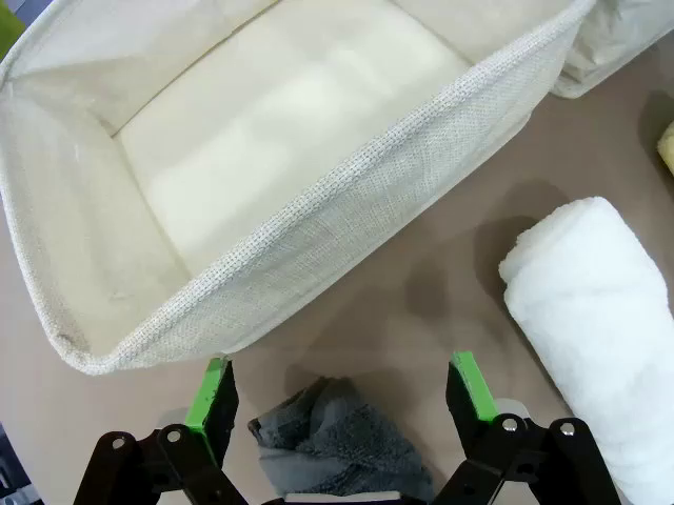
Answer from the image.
Looking at this photo, what's the depth of the point at (179, 256)?
About 25.3 centimeters.
Do you think the point at (552, 228) or the point at (417, 221) is closer to the camera?
The point at (552, 228) is nearer.
What distance separates the point at (160, 203) from the point at (552, 228)?
Best guess: 25.7 centimeters.
